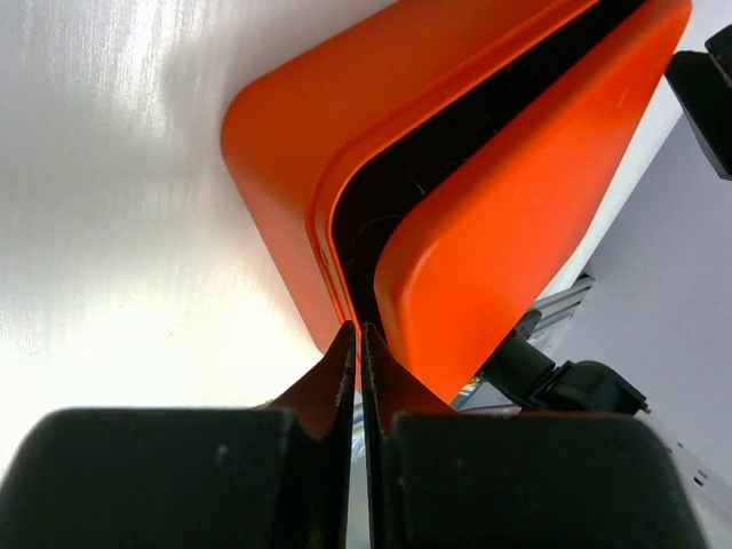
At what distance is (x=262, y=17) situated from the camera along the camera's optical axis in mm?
141

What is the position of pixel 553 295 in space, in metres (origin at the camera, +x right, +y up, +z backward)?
(0.249, -0.025, -0.601)

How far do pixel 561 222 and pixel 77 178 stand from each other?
20.7 cm

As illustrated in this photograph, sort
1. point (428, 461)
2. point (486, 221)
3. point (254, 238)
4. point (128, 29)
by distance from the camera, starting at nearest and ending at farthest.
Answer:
point (428, 461) < point (128, 29) < point (486, 221) < point (254, 238)

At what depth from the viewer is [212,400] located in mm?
231

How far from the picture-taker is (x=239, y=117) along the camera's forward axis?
0.142 meters

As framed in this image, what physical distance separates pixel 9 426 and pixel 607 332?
2.495 feet

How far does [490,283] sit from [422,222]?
0.234 feet

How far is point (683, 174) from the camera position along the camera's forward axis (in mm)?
618

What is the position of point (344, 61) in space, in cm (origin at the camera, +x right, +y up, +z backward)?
(-0.7, 7.0, -14.5)

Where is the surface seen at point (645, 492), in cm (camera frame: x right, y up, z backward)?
(1.9, -1.5, -3.1)

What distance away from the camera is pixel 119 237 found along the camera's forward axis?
0.149 metres

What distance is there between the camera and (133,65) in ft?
0.407

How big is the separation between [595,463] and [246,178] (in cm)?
13.3

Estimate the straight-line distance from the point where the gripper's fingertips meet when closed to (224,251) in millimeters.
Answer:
70

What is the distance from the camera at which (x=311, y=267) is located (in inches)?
5.67

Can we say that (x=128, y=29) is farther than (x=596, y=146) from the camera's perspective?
No

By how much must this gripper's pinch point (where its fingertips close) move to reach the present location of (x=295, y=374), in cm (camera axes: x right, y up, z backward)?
(-4.0, -4.1, -12.3)

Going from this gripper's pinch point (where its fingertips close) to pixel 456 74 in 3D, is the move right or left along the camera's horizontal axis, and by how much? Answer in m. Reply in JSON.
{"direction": "right", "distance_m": 0.029}

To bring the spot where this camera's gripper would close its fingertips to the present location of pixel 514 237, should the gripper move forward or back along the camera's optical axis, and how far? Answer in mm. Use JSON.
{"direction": "forward", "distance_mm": 30}

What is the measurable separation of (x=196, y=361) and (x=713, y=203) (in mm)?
688

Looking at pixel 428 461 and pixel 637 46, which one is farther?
pixel 637 46

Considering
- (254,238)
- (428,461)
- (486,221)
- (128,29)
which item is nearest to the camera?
(428,461)

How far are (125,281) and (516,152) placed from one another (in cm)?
14.1

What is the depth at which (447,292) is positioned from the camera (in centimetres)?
15.3

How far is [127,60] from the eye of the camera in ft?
0.402
